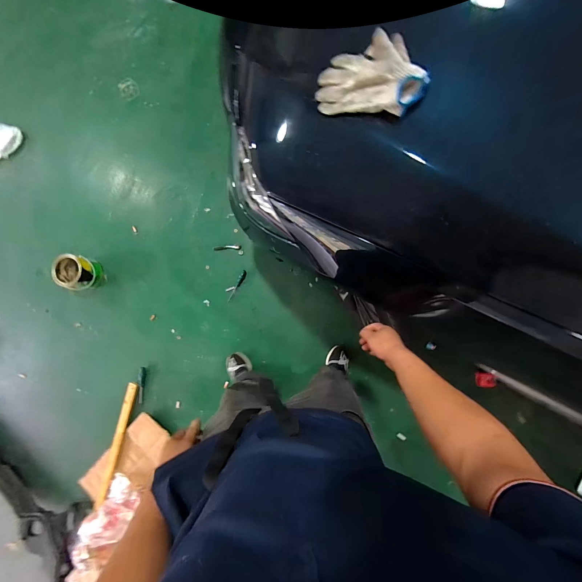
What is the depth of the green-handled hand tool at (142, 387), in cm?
147.0
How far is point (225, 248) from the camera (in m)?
1.447
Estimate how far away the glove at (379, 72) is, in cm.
54.0
